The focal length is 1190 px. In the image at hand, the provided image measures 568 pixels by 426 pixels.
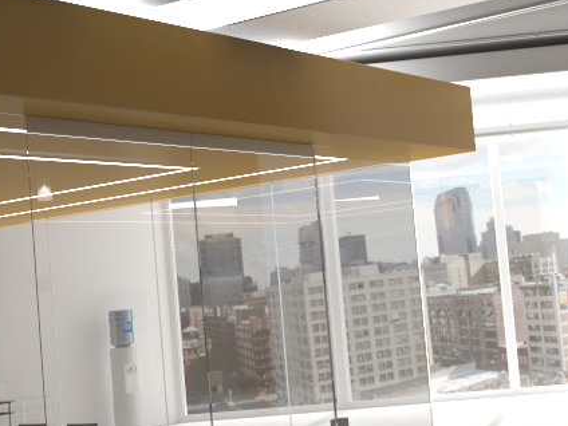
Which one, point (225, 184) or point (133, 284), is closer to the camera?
point (133, 284)

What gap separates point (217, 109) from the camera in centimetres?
930

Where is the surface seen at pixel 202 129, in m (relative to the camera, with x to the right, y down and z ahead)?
(-0.65, -0.68, 9.67)

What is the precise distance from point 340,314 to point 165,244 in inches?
95.1

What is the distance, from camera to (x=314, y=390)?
1074cm

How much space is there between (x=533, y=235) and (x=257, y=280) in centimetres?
1033

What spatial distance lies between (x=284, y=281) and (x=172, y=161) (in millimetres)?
1688

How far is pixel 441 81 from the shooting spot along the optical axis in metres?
12.2

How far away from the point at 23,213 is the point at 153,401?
71.8 inches

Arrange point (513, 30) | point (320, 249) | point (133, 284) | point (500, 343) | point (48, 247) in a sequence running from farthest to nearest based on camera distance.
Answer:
point (500, 343) → point (513, 30) → point (320, 249) → point (133, 284) → point (48, 247)

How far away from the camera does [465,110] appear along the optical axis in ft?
41.3

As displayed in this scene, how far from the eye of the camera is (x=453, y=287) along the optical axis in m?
19.7

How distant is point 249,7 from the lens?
9.29 meters

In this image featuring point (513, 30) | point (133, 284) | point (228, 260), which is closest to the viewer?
point (133, 284)

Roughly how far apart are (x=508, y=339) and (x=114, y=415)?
38.9ft

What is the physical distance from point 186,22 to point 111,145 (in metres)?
1.31

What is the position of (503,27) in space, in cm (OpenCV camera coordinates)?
(229, -194, 1230)

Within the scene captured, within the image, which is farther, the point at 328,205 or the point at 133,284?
the point at 328,205

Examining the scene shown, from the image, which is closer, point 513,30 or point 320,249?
point 320,249

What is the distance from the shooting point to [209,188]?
9.90m

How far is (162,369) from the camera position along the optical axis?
9.22 meters

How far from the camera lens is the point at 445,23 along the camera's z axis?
11926 mm

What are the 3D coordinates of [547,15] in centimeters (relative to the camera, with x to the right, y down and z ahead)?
(266, -200, 1190)
